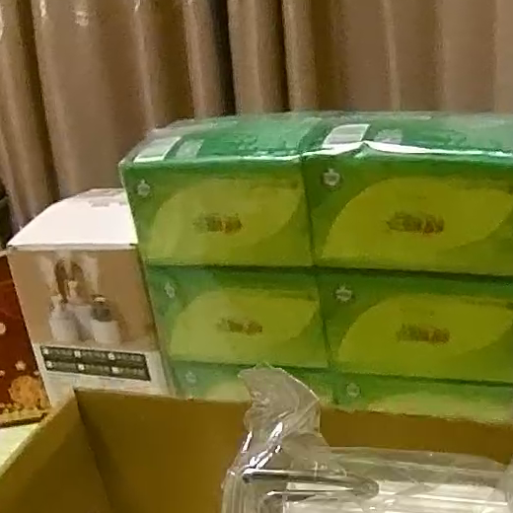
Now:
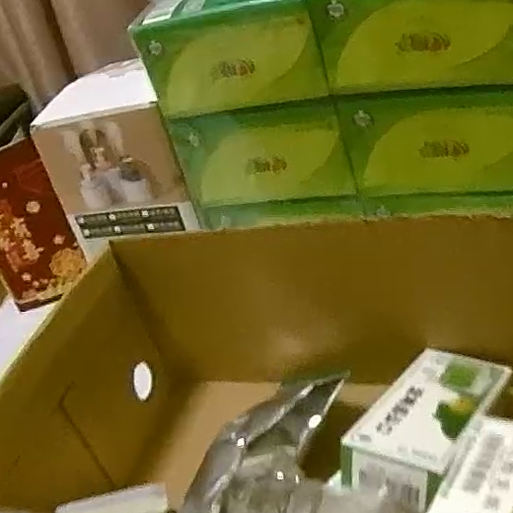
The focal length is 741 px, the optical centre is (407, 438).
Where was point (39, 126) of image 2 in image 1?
[16, 247]
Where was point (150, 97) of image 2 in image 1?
[131, 238]
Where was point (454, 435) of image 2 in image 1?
out of view
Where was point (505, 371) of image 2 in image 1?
out of view
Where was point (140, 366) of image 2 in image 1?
out of view
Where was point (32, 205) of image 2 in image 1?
out of view
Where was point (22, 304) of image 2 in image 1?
out of view
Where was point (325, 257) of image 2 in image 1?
hidden
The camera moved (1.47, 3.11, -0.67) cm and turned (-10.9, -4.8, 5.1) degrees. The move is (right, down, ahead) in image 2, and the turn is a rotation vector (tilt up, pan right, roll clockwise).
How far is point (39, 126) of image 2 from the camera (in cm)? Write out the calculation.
Same point in image 1: (16, 247)
Lens distortion: too large to triangulate
Estimated depth: about 50.1 cm
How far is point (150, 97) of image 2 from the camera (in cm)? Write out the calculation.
Same point in image 1: (131, 238)
Lens distortion: too large to triangulate
Estimated depth: about 47.7 cm
